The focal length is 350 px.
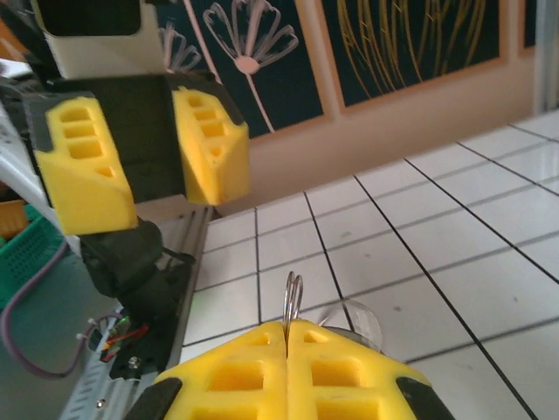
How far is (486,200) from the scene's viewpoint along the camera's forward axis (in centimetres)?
46.8

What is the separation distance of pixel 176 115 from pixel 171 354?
1.095 feet

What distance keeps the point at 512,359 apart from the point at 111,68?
35.2 cm

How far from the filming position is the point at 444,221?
45.8cm

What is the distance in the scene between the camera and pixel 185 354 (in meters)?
0.399

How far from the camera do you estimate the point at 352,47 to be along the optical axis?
0.631 metres

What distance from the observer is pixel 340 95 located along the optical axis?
667 millimetres

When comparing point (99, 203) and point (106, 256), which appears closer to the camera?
point (99, 203)

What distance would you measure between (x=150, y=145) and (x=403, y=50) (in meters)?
0.605

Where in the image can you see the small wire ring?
(293, 297)

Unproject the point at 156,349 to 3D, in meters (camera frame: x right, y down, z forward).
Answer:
(-0.146, 0.162, 0.409)

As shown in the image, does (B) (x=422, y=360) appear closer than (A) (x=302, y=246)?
Yes

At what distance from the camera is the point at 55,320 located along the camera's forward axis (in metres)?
0.547

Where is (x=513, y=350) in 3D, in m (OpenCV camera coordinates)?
(0.196, 0.114, 0.286)

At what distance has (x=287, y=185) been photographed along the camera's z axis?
2.394 ft

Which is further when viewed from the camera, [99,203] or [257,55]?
[257,55]

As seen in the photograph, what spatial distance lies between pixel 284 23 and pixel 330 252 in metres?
0.414

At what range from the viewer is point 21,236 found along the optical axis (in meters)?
0.642
